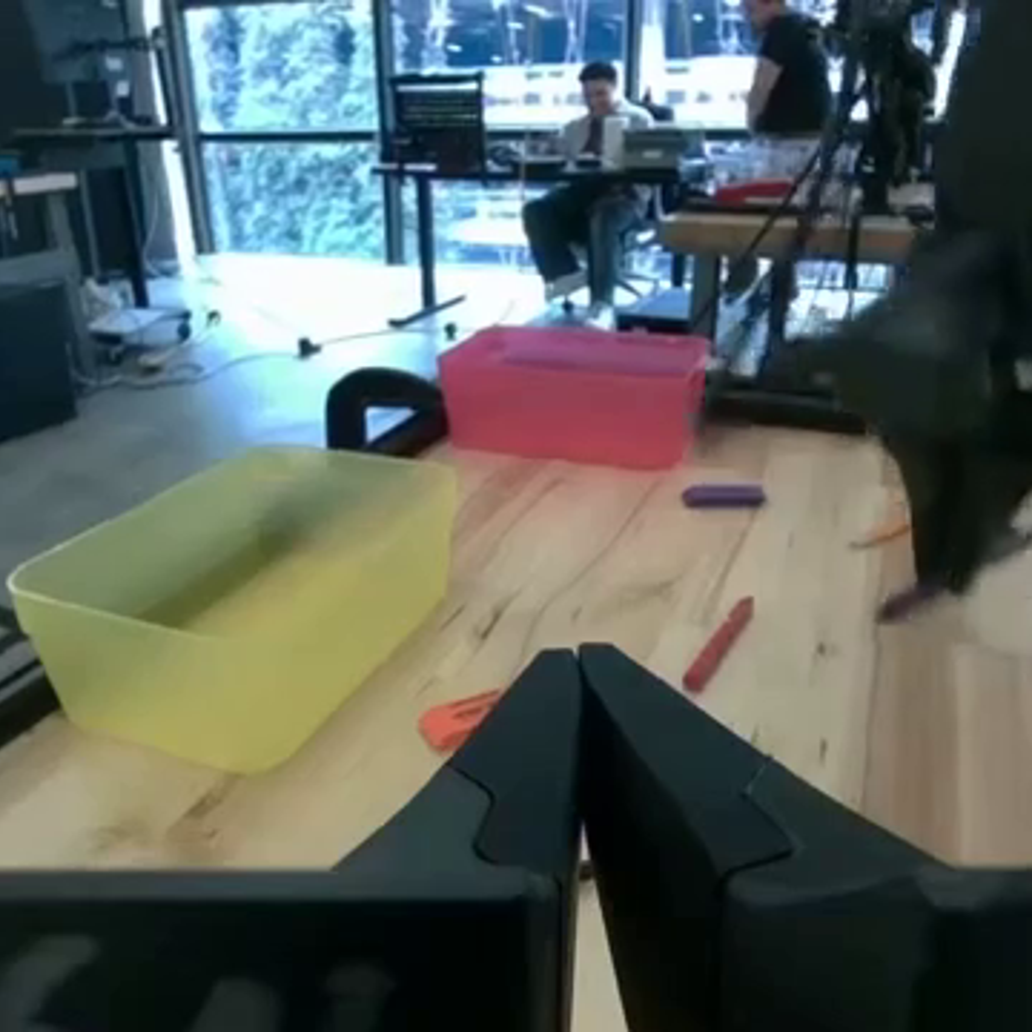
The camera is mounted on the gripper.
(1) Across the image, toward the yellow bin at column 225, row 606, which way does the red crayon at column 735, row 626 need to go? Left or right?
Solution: left
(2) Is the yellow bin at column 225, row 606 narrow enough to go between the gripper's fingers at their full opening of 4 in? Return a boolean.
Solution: false
